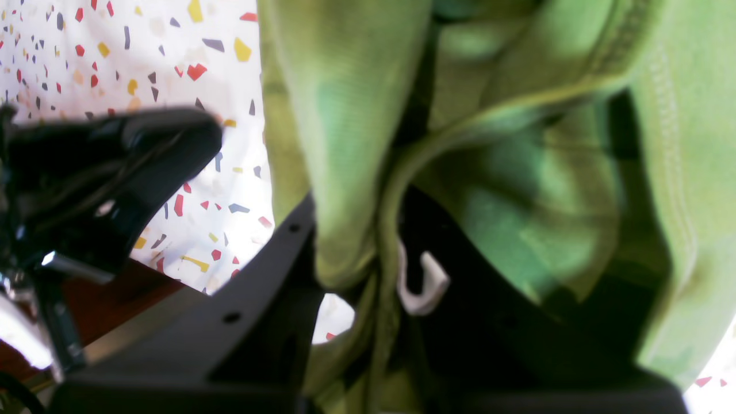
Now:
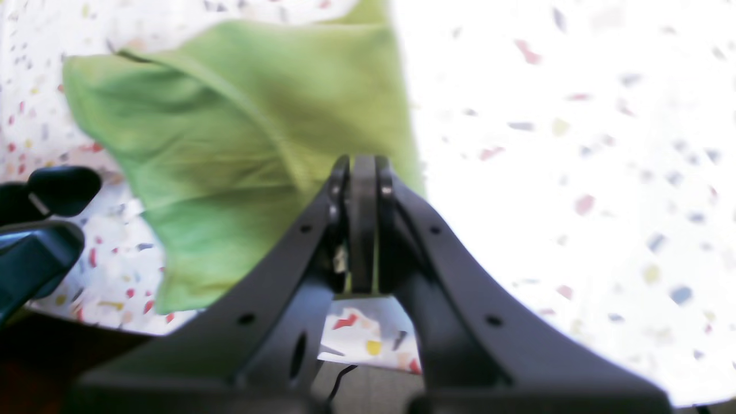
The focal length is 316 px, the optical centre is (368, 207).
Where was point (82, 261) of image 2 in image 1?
[168, 206]
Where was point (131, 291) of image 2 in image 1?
[217, 253]
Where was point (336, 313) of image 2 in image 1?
hidden
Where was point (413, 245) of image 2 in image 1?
on the gripper
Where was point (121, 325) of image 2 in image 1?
[204, 289]
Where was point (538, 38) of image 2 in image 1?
out of view
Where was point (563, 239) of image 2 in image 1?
out of view
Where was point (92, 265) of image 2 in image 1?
[177, 214]
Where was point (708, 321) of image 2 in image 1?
out of view
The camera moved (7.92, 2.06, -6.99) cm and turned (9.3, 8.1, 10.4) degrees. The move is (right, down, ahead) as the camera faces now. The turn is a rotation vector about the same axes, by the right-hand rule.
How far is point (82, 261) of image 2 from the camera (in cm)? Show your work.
Match in image 1: (168, 206)
Lens distortion: small
Without the rotation = (168, 206) rotated by (-9.3, -8.1, -10.4) degrees = (102, 306)
Parallax in y = 306 − 261 = 45 px
Pixels from centre = 306 − 207 = 99 px
Depth = (focal length × move down − pixels from centre × move ahead) ÷ parallax = (316 × 2.06 − 99 × (-6.99)) ÷ 45 = (650.96 − (-692.01)) ÷ 45 = 1342.97 ÷ 45 = 29.8 cm
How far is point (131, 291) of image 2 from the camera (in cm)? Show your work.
Match in image 1: (217, 253)
Lens distortion: small
Without the rotation = (217, 253) rotated by (-9.3, -8.1, -10.4) degrees = (166, 348)
Parallax in y = 348 − 291 = 57 px
Pixels from centre = 348 − 207 = 141 px
Depth = (focal length × move down − pixels from centre × move ahead) ÷ parallax = (316 × 2.06 − 141 × (-6.99)) ÷ 57 = (650.96 − (-985.59)) ÷ 57 = 1636.55 ÷ 57 = 28.7 cm
